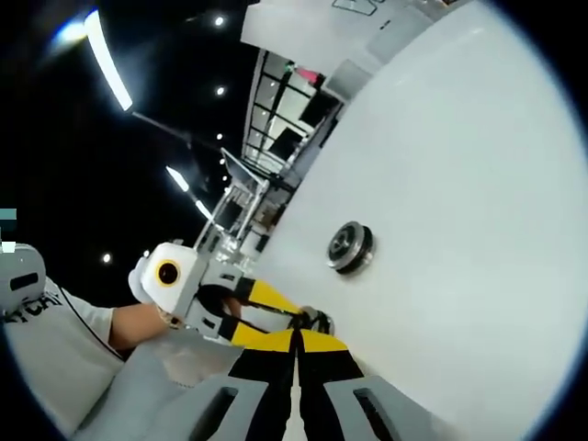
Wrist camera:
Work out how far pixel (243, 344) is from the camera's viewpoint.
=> 13.4 centimetres
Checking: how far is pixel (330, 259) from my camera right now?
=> 15.3 centimetres
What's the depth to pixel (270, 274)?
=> 38.3 centimetres
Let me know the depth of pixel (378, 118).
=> 29.2 centimetres
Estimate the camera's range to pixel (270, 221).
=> 463.2 centimetres
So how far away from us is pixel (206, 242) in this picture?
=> 514.7 centimetres
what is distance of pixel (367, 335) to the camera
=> 9.8 centimetres
